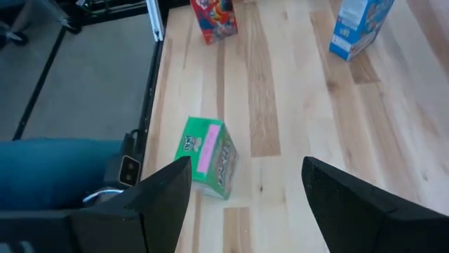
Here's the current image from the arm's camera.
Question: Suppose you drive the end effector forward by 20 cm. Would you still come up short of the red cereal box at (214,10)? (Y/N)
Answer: Y

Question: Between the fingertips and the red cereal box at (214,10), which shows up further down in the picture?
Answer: the fingertips

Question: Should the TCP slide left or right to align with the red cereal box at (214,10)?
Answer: left

